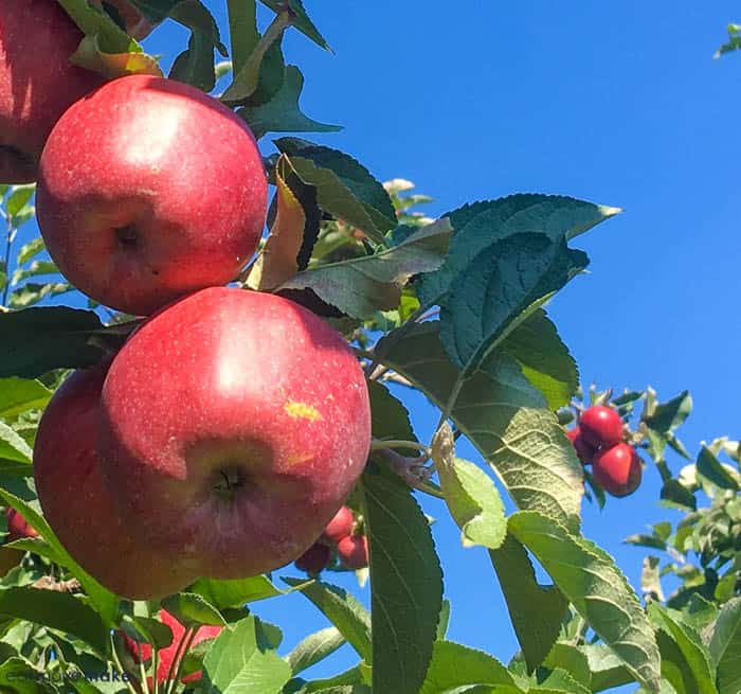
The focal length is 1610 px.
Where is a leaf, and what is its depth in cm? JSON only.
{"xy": [496, 420], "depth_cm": 47.2}
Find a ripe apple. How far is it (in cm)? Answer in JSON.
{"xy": [233, 429], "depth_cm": 43.6}
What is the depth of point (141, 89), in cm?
46.1
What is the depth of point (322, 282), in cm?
46.0
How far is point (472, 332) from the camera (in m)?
0.47
